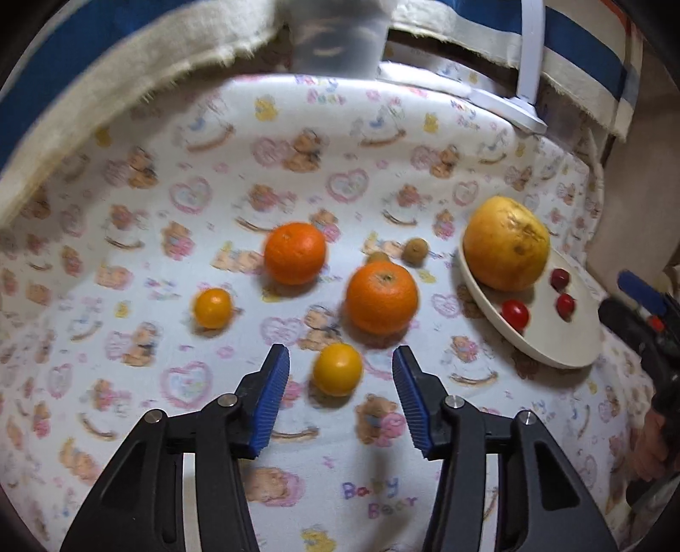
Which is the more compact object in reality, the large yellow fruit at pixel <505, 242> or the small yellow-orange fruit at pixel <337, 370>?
the small yellow-orange fruit

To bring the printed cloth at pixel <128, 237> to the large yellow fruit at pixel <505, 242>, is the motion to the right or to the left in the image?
right

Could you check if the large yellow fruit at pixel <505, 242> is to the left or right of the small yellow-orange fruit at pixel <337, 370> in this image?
right

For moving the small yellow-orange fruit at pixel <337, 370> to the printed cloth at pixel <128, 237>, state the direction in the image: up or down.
up

